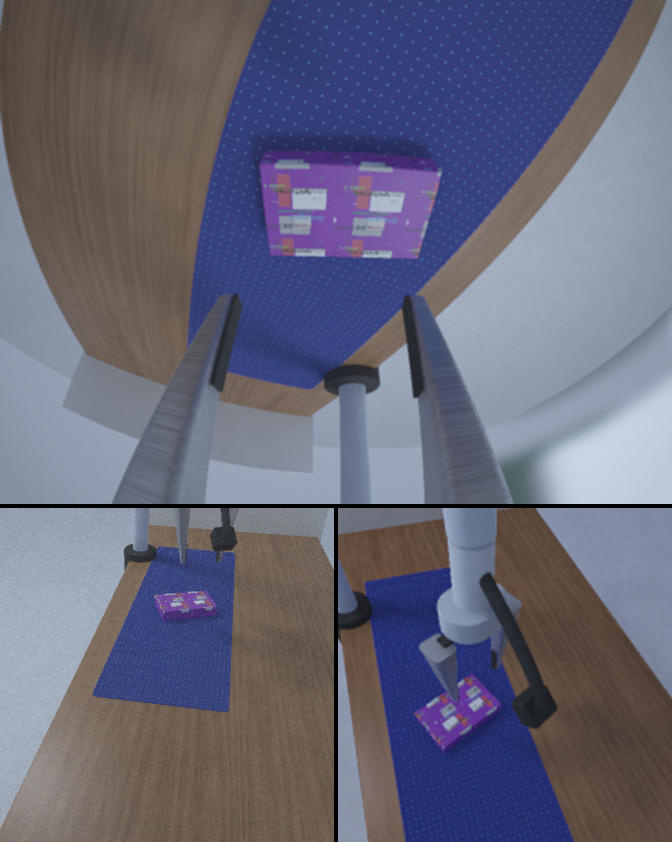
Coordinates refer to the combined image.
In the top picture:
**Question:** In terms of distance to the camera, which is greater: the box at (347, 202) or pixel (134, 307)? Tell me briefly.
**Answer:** Farther: pixel (134, 307)

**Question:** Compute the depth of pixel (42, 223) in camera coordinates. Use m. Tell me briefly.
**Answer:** 0.217 m, roughly.

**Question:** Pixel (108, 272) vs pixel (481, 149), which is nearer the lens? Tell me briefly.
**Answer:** Pixel (481, 149), by the look of it.

